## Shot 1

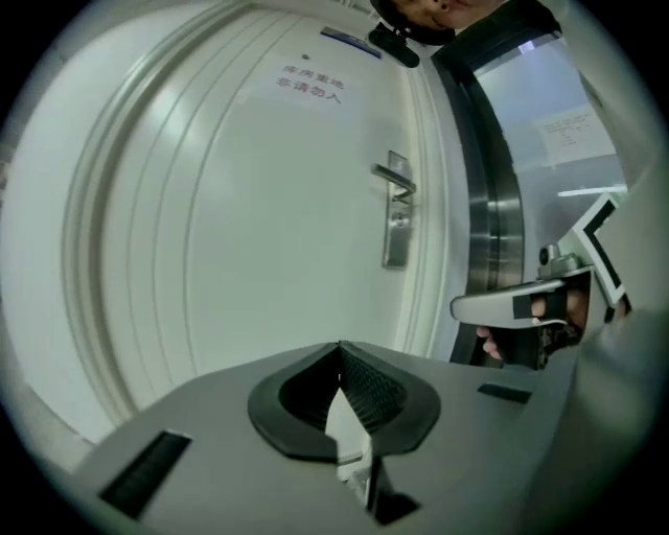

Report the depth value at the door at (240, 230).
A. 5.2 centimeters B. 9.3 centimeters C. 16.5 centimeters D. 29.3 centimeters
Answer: D.
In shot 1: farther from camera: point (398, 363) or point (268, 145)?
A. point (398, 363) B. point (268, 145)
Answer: B.
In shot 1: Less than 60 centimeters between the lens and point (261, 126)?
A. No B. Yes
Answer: B.
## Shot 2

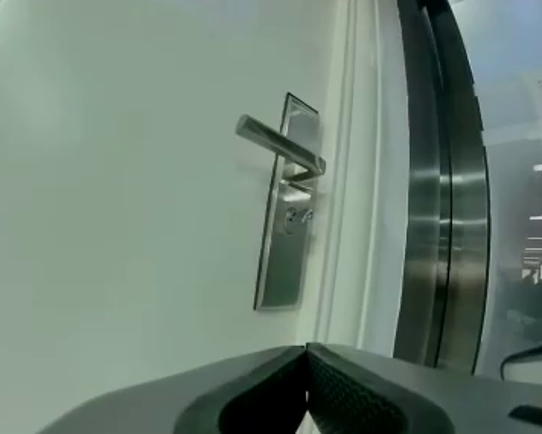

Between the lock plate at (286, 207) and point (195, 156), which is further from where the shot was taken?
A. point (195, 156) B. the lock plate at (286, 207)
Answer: B.
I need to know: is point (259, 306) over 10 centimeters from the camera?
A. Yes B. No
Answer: A.
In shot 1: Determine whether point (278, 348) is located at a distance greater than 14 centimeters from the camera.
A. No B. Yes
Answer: B.
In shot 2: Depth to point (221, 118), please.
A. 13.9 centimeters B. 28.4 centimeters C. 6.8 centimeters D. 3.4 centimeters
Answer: B.
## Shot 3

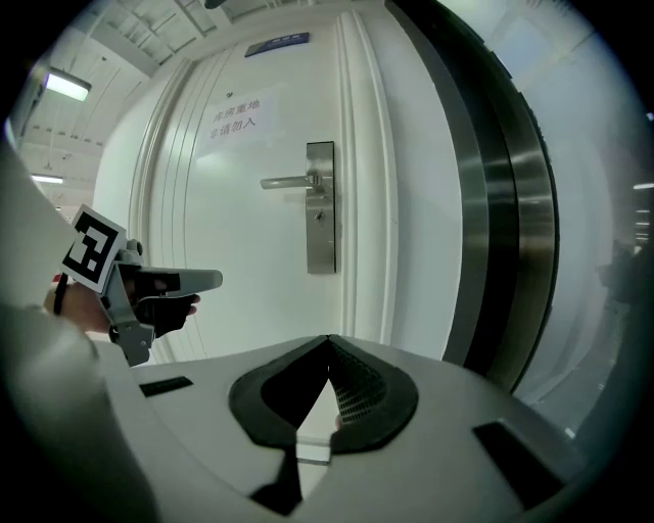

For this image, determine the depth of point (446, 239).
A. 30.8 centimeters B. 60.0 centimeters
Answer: A.
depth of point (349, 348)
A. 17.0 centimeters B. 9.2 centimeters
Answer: B.
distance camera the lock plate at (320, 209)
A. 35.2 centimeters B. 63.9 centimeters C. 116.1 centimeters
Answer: A.
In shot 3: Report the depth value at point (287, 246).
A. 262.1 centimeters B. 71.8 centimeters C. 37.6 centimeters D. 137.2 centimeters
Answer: C.
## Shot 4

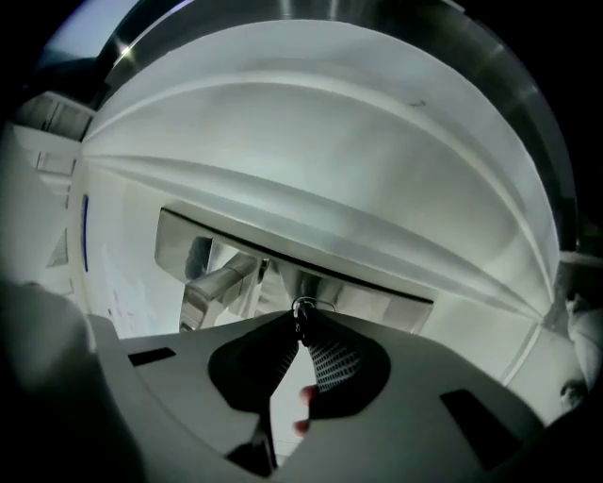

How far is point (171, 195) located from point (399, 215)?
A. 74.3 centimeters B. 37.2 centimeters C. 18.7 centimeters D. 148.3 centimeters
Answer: C.
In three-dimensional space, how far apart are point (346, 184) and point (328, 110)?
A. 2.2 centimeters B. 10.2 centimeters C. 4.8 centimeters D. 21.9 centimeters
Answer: C.
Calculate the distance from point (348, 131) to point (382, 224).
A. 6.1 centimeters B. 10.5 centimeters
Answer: A.
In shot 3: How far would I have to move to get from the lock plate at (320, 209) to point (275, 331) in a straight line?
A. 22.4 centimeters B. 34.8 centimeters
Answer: B.
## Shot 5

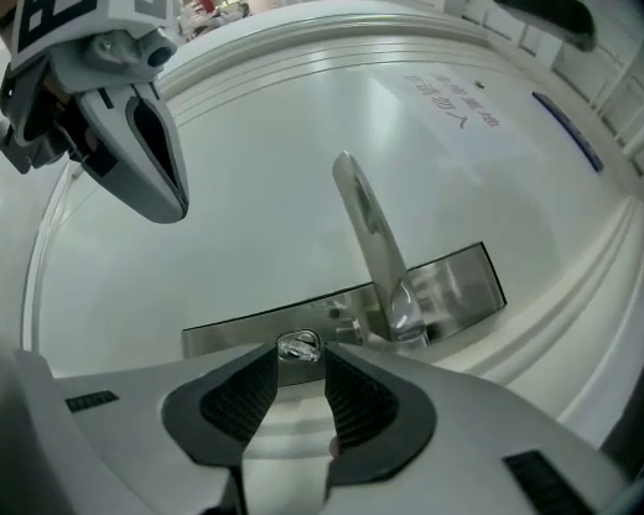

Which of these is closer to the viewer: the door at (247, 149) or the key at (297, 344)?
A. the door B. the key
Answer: B.
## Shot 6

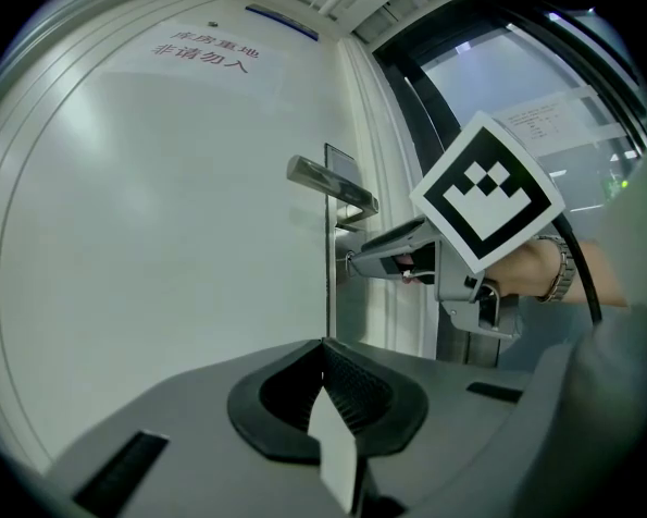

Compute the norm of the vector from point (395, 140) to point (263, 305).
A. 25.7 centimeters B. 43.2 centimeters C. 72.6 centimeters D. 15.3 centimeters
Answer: B.
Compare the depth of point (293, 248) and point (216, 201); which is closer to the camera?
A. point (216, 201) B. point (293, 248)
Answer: A.
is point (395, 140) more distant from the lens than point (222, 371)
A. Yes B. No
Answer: A.
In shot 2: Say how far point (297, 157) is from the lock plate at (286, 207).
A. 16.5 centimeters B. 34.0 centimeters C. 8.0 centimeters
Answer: C.
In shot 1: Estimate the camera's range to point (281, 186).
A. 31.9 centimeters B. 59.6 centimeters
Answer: A.
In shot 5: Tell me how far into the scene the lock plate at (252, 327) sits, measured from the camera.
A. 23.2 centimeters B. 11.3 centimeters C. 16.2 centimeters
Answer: C.
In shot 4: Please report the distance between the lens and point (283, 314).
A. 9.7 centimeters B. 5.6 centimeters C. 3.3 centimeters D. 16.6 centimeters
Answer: A.
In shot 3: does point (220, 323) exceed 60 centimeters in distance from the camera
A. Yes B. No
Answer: B.
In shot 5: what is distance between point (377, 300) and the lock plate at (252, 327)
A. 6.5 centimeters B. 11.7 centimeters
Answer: B.
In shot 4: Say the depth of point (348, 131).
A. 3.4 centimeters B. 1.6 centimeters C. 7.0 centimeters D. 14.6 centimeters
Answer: C.
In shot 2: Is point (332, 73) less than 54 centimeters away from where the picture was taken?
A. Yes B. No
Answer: A.
